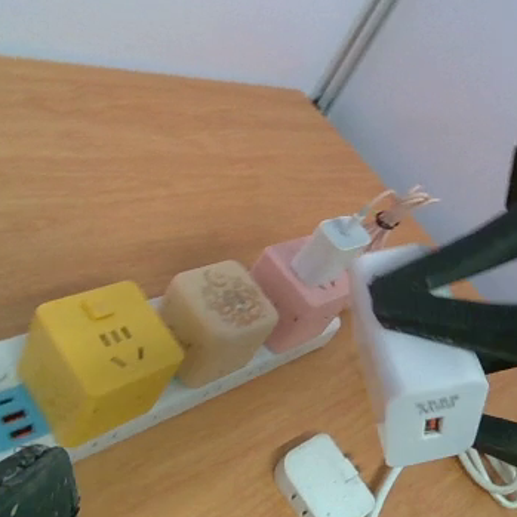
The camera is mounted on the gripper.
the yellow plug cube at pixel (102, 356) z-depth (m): 0.292
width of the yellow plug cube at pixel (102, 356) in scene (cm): 7.8
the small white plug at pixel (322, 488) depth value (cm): 39.4
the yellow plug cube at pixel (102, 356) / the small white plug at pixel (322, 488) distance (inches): 7.2
